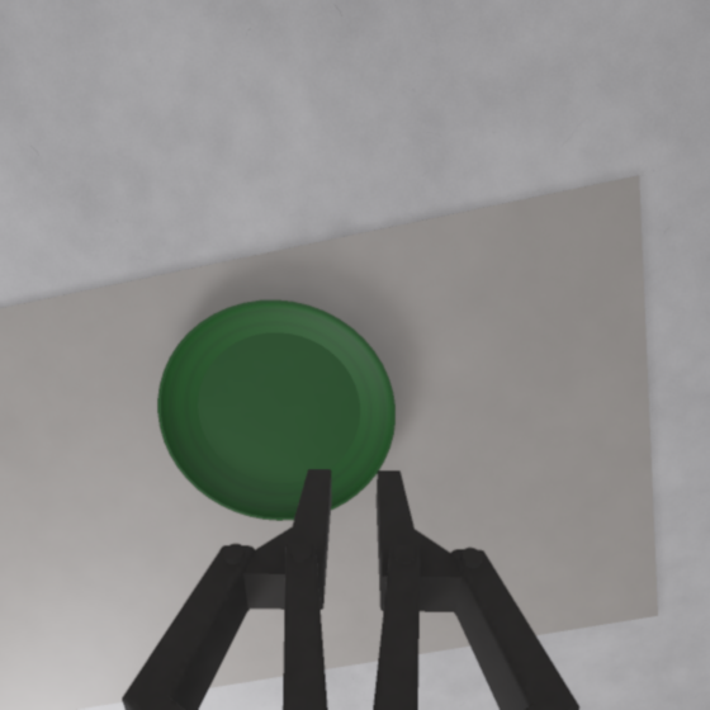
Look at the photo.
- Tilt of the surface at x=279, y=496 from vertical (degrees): 68
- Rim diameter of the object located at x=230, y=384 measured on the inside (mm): 132
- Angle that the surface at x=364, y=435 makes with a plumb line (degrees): 70
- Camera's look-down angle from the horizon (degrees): 74
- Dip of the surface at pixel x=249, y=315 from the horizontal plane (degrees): 27
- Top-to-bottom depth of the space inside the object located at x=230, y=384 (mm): 9
